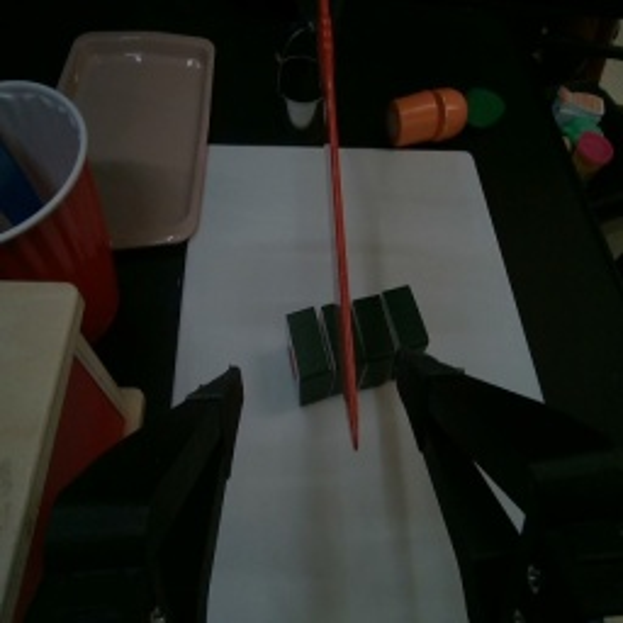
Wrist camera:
Which is further off, point x=548, y=354 or the orange toy near x=427, y=115? -> Of point x=548, y=354 and the orange toy near x=427, y=115, the one farther from the camera is the orange toy near x=427, y=115.
I'm wondering how far point x=565, y=239 is from the orange toy near x=427, y=115. I need it in m. -> Going straight from the orange toy near x=427, y=115 to point x=565, y=239 covers 0.166 meters.
Where along the depth axis is point x=473, y=191, counting from the camera in m? -> Looking through the camera, point x=473, y=191 is about 0.384 meters away.
